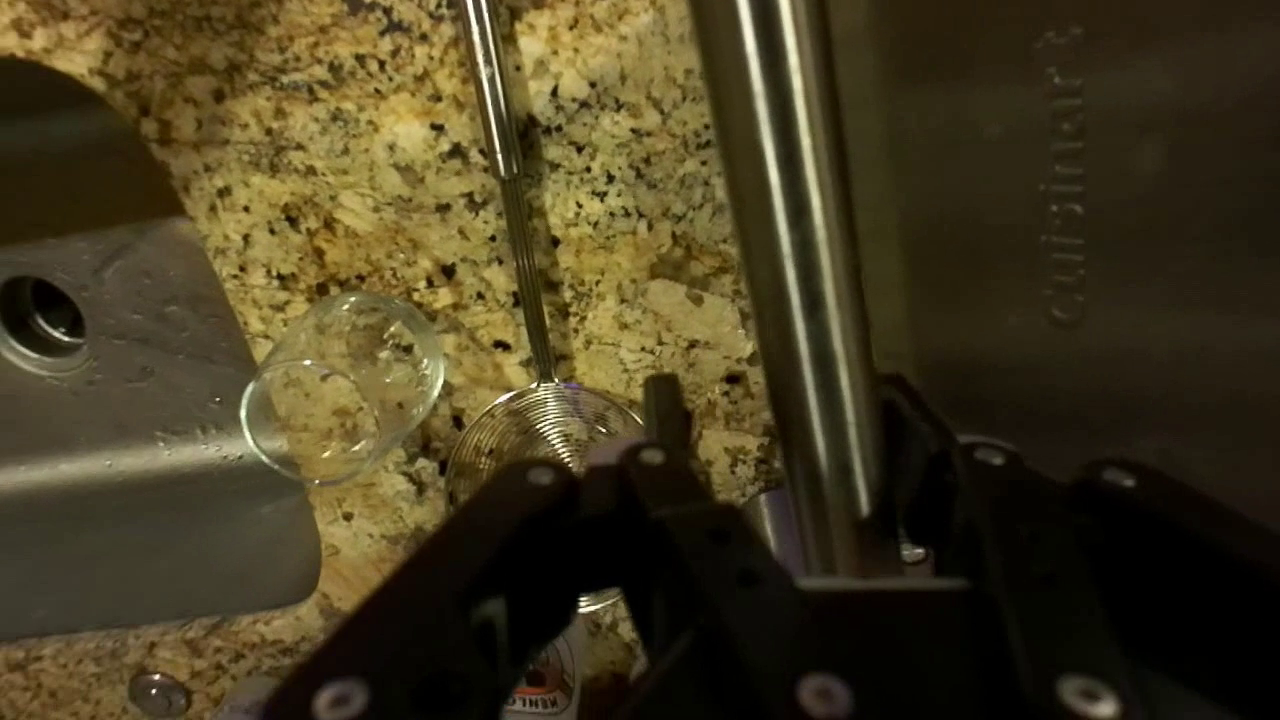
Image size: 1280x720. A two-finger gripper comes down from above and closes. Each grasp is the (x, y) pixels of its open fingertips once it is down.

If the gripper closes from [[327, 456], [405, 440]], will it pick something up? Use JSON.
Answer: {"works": false, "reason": "finger_hits_object"}

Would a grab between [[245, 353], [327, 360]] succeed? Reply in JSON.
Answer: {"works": true}

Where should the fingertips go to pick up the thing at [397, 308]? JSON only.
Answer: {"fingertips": [[338, 411], [422, 453]]}

